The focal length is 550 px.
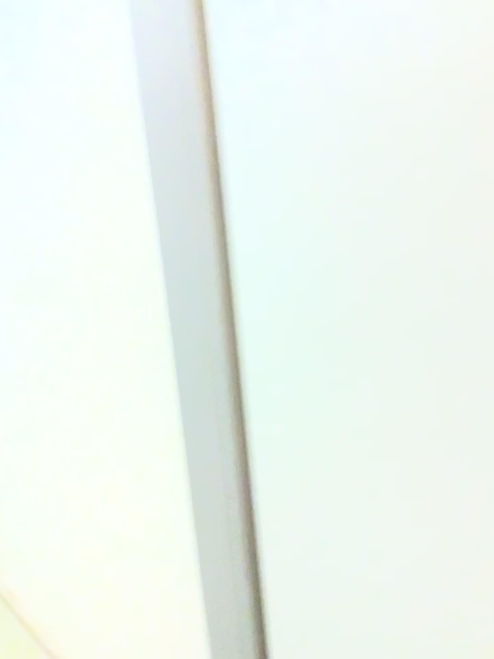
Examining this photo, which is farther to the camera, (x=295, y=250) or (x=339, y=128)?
(x=295, y=250)

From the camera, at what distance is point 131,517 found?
1150 mm

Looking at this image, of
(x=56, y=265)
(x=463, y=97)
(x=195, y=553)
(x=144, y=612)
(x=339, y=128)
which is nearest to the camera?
(x=463, y=97)

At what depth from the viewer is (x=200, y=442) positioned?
77 cm

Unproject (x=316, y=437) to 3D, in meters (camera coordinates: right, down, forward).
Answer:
(0.06, 0.10, 0.49)

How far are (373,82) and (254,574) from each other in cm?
61

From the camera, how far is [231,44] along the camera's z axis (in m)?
0.51

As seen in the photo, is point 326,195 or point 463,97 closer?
point 463,97

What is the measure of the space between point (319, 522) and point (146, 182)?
47cm

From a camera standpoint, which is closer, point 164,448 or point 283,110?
point 283,110

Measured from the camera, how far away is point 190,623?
1.10 m

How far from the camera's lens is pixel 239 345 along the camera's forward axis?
24.8 inches

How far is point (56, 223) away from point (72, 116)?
0.72 ft

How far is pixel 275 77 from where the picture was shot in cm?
45

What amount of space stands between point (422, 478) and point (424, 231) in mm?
158

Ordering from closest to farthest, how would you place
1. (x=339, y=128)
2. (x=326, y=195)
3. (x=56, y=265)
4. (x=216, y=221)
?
(x=339, y=128)
(x=326, y=195)
(x=216, y=221)
(x=56, y=265)

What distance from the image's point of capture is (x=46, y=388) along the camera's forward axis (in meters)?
1.30

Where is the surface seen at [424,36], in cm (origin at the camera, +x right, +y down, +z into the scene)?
(9, -15, 28)

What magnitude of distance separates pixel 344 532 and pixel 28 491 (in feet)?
4.43

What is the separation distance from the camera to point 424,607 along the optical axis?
14.9 inches

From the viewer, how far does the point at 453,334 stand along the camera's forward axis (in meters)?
0.29

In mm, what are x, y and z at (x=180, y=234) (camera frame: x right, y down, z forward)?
(-88, -117, 729)

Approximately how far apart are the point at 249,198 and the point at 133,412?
62 centimetres
